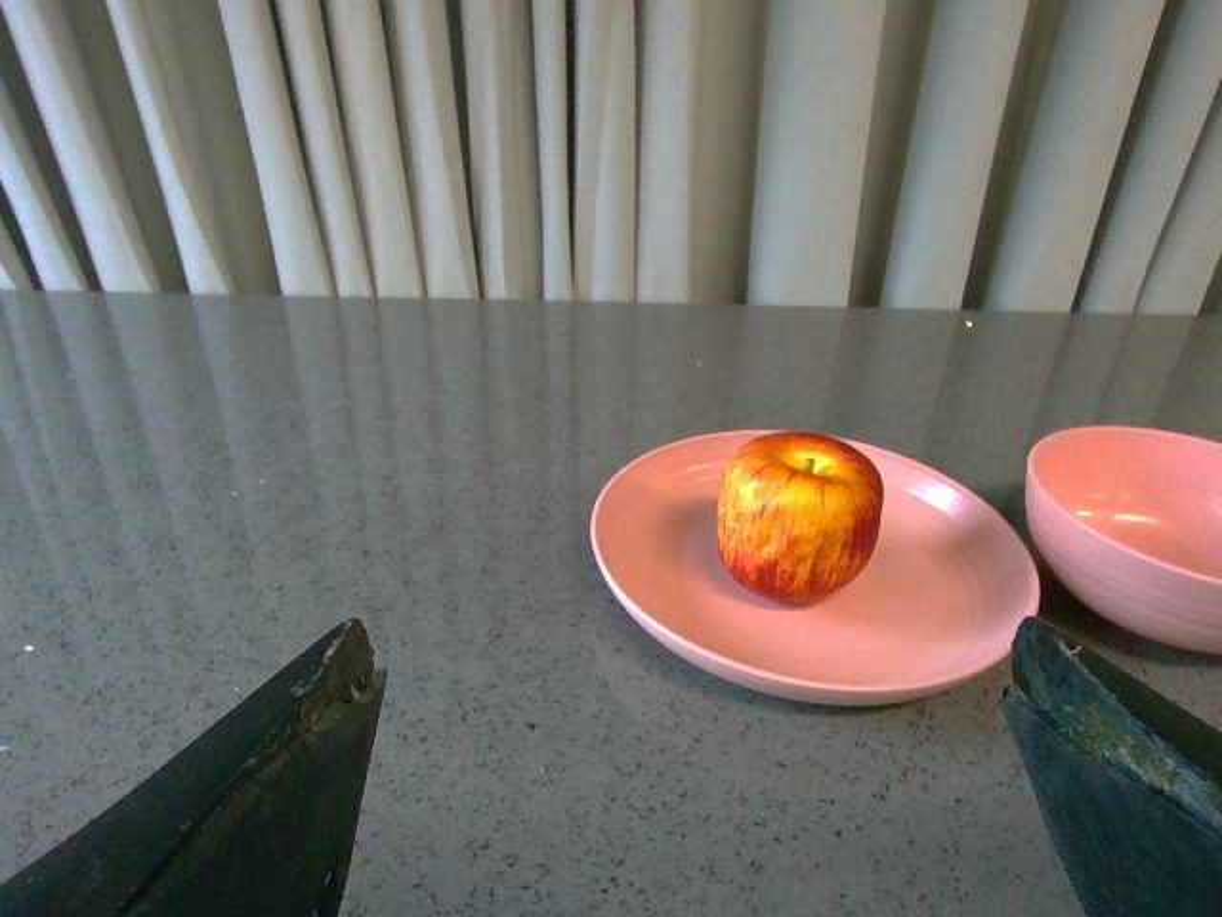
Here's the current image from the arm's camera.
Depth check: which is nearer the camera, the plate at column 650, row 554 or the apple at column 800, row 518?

apple

